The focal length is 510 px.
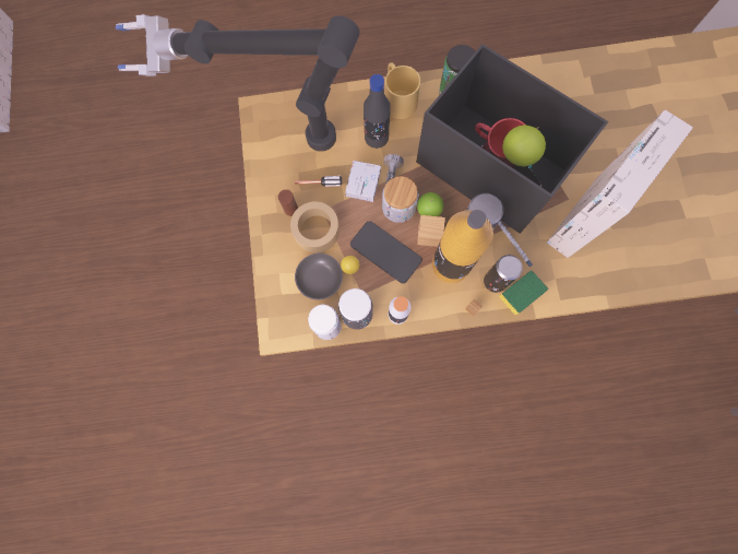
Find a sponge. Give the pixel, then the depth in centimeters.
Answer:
[523, 292], 113.3 centimeters

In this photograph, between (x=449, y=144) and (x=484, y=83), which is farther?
(x=484, y=83)

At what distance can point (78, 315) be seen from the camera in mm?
2029

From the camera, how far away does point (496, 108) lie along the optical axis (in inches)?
47.49

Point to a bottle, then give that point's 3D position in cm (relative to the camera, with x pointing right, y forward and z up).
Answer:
(462, 245), at (16.9, 93.4, 5.7)

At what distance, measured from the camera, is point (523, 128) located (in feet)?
3.36

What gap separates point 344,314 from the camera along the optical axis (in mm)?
1030

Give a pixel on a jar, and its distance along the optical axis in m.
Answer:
(356, 308), 1.032 m

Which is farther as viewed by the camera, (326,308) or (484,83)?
(484,83)

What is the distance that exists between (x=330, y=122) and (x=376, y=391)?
1087 mm

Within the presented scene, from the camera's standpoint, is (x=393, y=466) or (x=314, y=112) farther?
(x=393, y=466)

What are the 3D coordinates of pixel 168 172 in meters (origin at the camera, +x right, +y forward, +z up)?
(-0.867, 2.172, 0.453)

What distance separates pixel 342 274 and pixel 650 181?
625 millimetres

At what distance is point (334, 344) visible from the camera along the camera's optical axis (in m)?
1.15

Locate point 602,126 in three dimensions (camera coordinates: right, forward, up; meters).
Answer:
(0.457, 1.019, 0.296)

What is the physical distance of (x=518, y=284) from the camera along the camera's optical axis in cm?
113.7

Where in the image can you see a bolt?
(392, 165)

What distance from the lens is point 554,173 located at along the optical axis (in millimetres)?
1231

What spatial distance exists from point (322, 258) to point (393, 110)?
1.326ft

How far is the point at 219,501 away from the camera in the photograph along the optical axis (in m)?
1.86

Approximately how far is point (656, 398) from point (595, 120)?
1.33m
